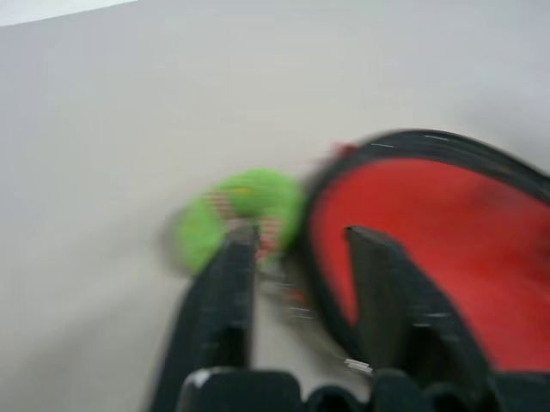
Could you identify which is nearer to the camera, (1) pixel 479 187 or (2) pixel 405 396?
(2) pixel 405 396

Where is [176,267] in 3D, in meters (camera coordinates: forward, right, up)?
(0.182, -0.053, -0.033)

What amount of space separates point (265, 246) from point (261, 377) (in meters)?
0.13

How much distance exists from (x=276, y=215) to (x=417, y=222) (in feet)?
0.32

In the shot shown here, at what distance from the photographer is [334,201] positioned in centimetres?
22.3

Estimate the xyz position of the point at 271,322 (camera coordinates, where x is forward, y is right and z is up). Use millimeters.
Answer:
(170, -2, -59)

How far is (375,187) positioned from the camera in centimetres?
23.7

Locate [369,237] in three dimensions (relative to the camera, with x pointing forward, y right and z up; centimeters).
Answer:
(9.4, 2.6, -0.9)

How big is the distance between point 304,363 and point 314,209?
9.2 cm

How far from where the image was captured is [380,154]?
0.25 metres

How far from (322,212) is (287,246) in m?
0.04

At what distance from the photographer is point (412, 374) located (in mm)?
72

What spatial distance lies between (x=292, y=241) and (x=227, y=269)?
0.13m

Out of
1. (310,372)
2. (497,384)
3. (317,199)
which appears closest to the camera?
(497,384)

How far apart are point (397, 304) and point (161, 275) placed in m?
0.14

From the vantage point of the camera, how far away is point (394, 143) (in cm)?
26.3

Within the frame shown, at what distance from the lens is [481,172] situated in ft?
0.84

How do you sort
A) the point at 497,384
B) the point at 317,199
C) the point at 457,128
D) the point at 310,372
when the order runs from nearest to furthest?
the point at 497,384 < the point at 310,372 < the point at 317,199 < the point at 457,128

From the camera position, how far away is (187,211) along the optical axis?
0.656ft

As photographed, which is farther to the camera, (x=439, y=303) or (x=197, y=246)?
(x=197, y=246)

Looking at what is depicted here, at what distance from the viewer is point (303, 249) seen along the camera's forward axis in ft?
0.66

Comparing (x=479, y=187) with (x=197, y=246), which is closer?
(x=197, y=246)

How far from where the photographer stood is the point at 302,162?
23.7cm
